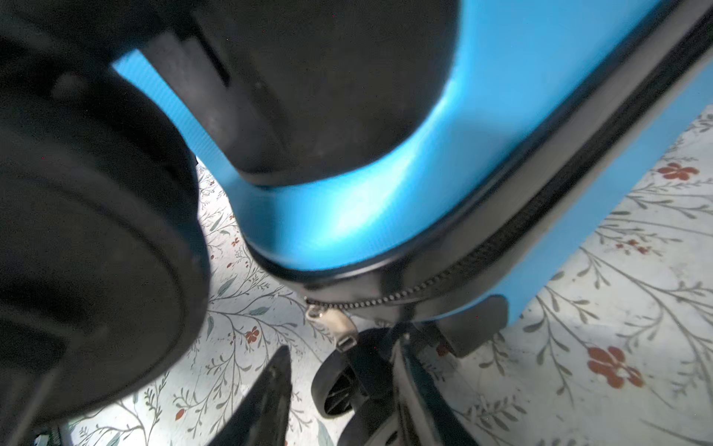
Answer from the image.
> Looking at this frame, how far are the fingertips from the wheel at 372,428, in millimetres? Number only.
40
